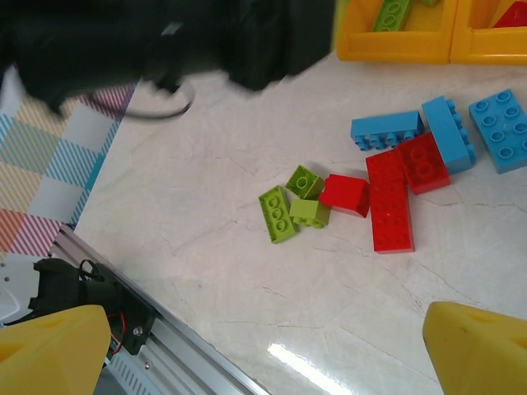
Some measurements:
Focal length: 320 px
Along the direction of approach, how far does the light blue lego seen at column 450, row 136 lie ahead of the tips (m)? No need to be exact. 0.20
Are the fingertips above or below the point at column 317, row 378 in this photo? Above.
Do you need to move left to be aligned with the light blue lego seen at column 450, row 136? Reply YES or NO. NO.
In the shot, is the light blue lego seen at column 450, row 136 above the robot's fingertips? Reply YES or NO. YES.
